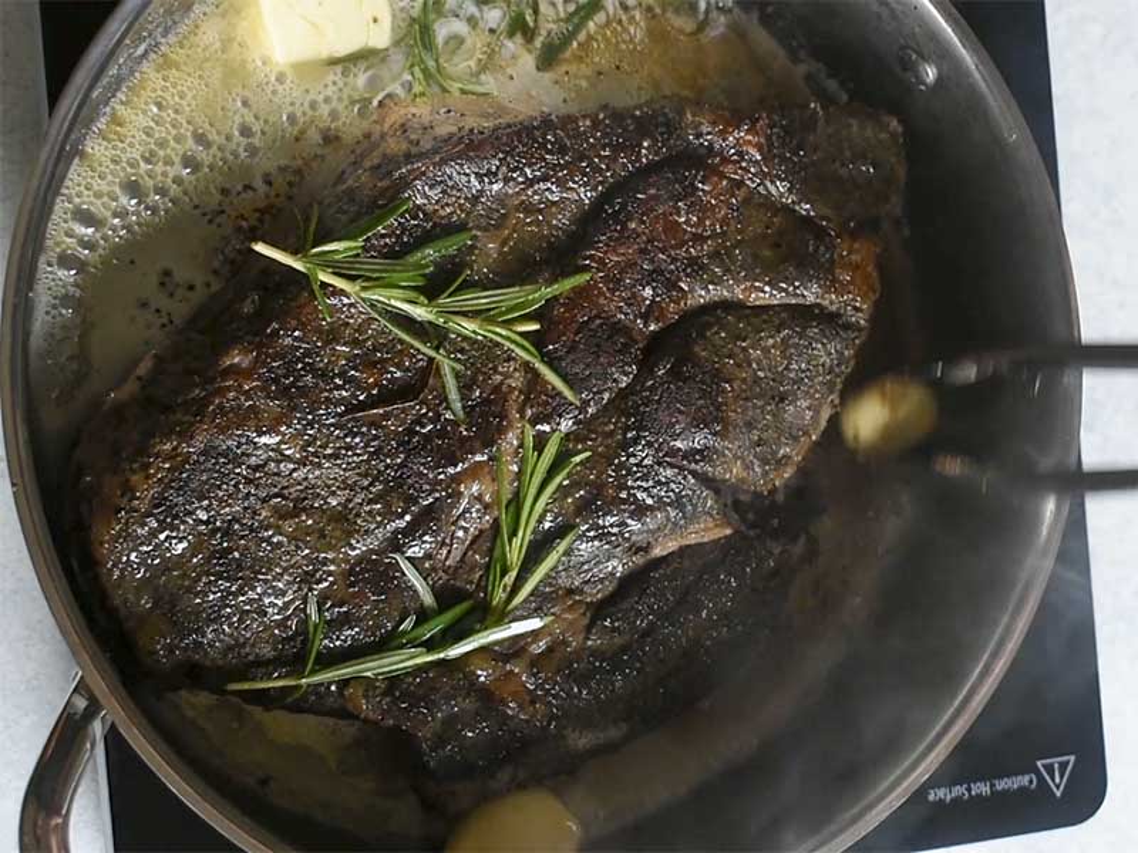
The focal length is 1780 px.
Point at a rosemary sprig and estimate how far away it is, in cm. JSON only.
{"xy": [497, 586], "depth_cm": 46.2}
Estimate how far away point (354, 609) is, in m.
0.459
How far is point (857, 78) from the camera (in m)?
0.495
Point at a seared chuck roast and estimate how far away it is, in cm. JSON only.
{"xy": [400, 475], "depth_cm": 45.7}
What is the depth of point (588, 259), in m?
0.468
